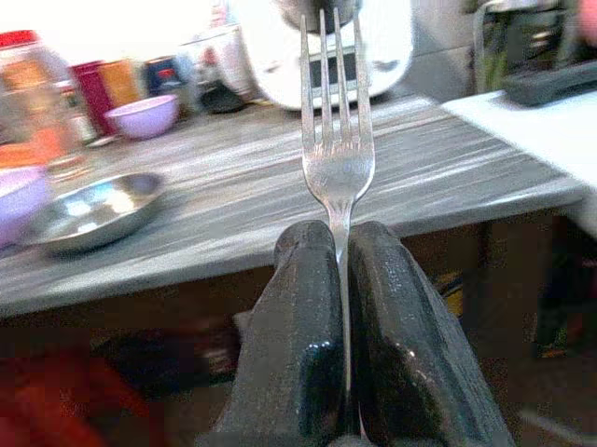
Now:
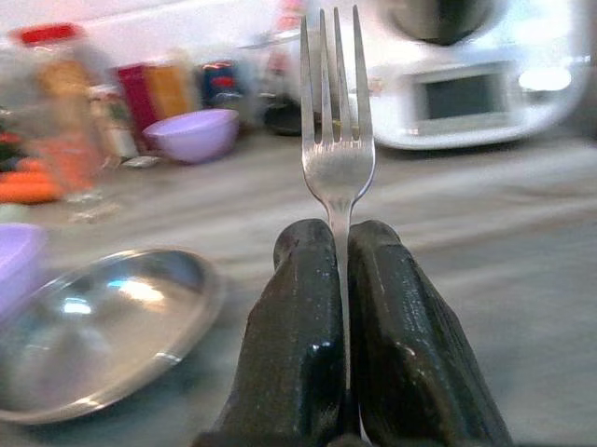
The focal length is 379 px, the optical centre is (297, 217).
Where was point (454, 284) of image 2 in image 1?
hidden
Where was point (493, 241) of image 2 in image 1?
hidden
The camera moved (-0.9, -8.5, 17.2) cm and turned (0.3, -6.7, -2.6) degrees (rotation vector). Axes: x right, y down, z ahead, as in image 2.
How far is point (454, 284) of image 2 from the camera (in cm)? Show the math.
In image 1: hidden, so can't triangulate
Depth ≈ 25.4 cm
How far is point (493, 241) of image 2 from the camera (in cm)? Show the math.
In image 1: hidden, so can't triangulate
Depth ≈ 28.8 cm
